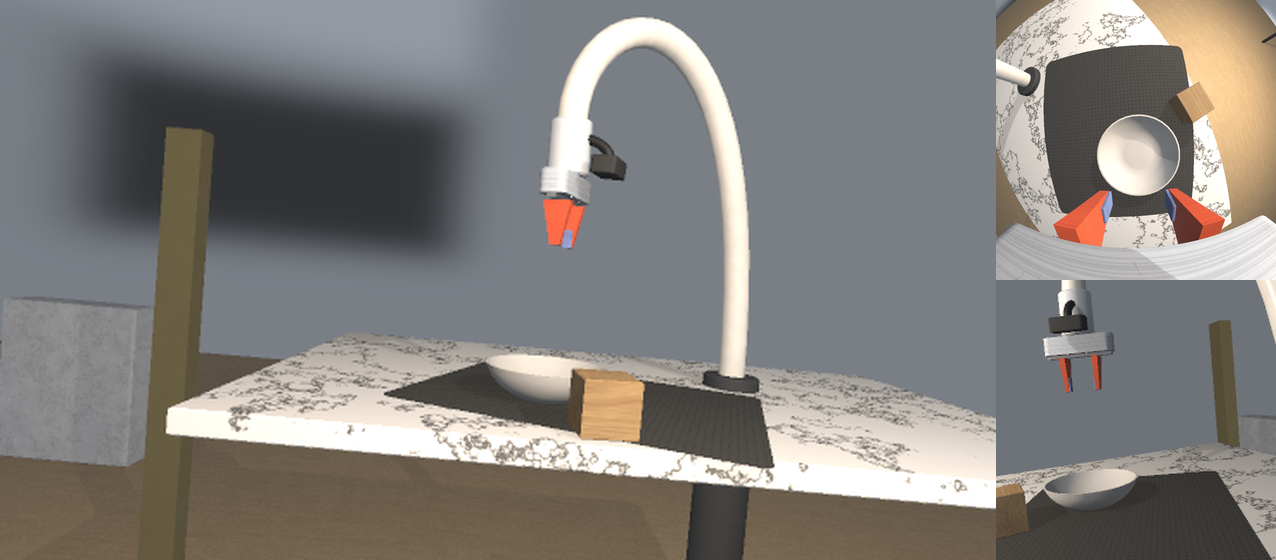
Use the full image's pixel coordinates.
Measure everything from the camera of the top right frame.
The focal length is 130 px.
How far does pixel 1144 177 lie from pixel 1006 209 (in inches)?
105.80

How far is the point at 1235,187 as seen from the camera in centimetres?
122.5

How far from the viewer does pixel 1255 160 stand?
1.20 m

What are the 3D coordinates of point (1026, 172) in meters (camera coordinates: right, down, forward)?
(-0.346, 0.102, 0.306)

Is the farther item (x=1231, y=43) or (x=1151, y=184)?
(x=1231, y=43)

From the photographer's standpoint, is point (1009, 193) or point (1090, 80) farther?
point (1009, 193)

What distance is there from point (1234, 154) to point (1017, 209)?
306.2 centimetres

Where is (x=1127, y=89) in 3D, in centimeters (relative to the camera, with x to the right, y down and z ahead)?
(-2.0, -11.6, 29.0)

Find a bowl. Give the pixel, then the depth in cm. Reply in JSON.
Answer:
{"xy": [1138, 155], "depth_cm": 29.9}

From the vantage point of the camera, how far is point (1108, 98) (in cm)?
29.1

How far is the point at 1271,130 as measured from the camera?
3.846 ft

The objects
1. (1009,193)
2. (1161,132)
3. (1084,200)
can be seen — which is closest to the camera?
(1161,132)

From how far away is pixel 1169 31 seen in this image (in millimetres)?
1067

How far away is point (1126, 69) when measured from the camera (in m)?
0.28

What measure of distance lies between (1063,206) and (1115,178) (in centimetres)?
20.4

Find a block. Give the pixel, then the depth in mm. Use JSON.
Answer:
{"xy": [1191, 104], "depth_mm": 232}

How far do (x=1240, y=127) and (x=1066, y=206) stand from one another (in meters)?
1.66

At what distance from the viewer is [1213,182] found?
31.3 centimetres

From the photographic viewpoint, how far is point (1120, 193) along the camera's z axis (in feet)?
1.02
